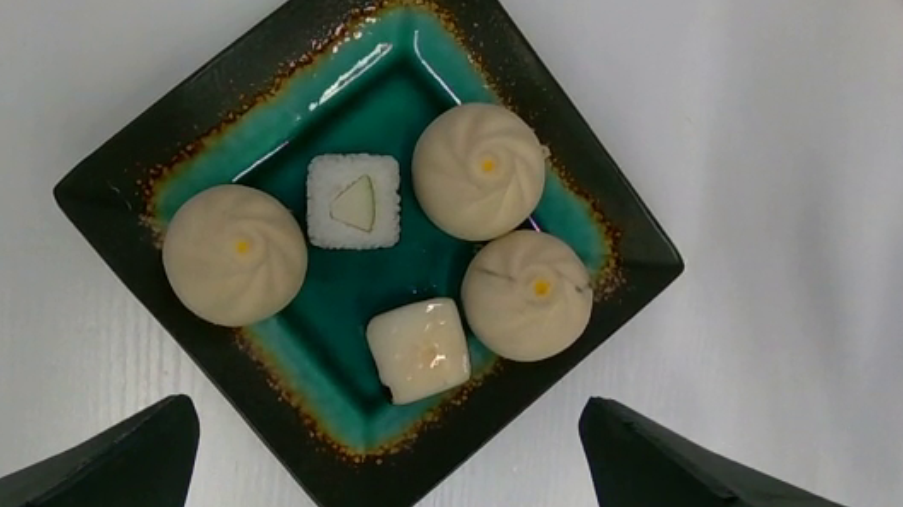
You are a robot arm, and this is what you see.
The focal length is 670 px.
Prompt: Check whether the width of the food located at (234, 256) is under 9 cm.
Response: Yes

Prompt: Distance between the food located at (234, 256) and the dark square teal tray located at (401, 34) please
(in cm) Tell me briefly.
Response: Somewhere around 12.9 cm.

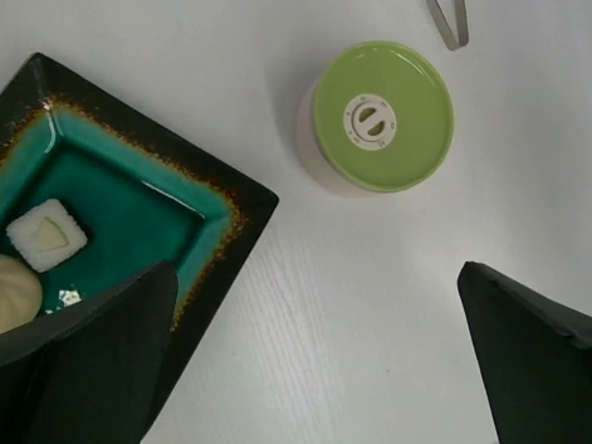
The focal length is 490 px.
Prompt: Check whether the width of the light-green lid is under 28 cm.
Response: Yes

